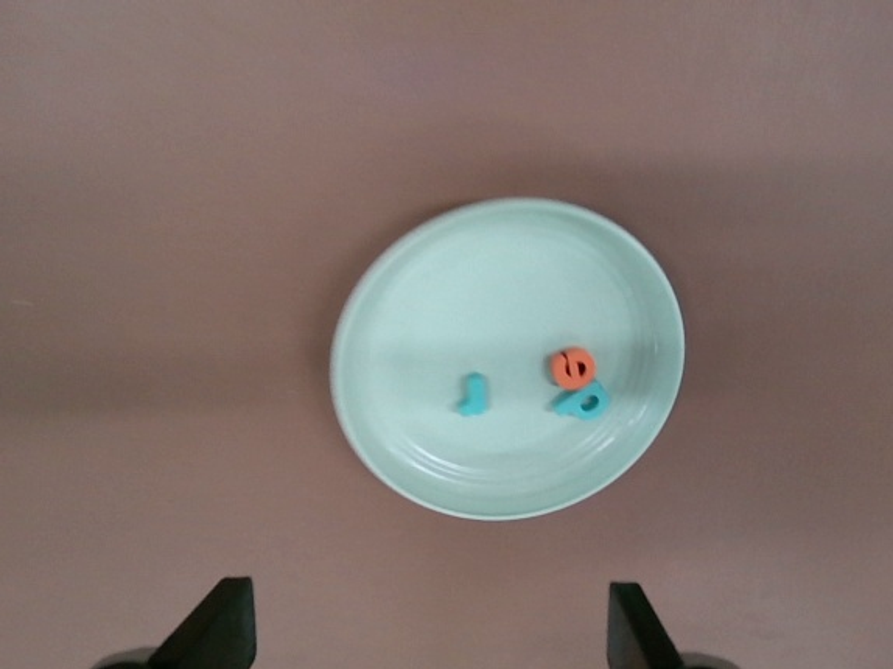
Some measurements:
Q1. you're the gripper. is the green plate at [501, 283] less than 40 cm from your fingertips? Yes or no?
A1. yes

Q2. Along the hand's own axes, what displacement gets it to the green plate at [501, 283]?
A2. right: 2.6 cm, up: 9.0 cm, forward: 18.3 cm

